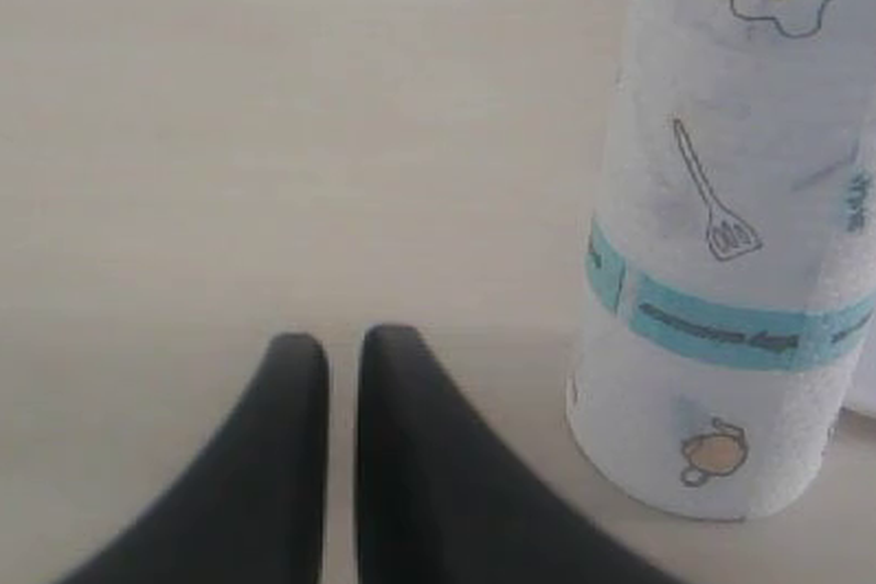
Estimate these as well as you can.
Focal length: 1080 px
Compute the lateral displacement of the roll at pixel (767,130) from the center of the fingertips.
right 10.0 cm
